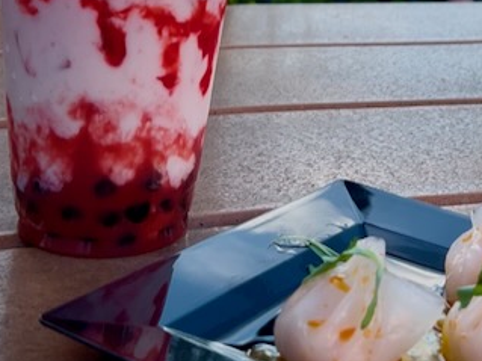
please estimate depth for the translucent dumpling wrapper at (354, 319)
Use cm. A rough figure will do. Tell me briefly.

Close to 53 cm.

